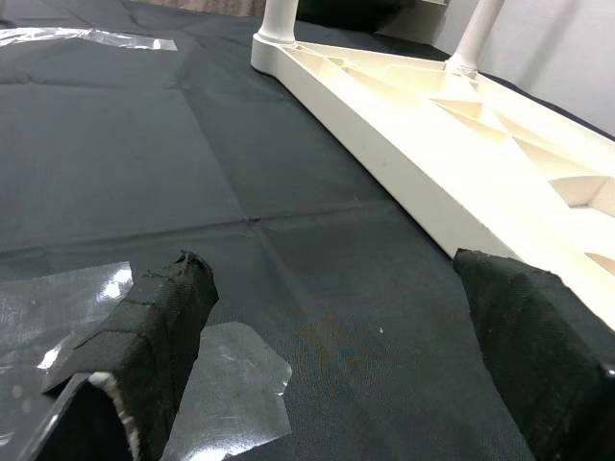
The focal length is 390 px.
> Depth-wise, which is further back, the spot at 458,446 or the spot at 47,241?
The spot at 47,241
> Let me check the distance from the spot at 458,446 to the spot at 333,227. [centimetres]
Approx. 13.0 centimeters
> Please report the distance between the lens and the spot at 326,28. [centimetres]
Approx. 78.2 centimeters
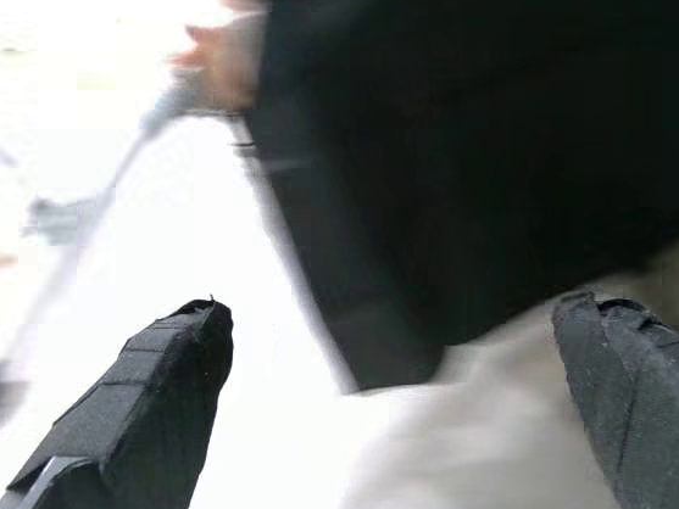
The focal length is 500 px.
> Depth-wise, which is further back, the spot at 496,365 or the spot at 98,441?
The spot at 496,365
> Let me check the distance from the spot at 666,493 to the spot at 496,365. [centimetres]
Approx. 82.6 centimeters
> Please report the distance between the lens and the spot at 666,493. [centimetres]
Approx. 6.7 centimeters
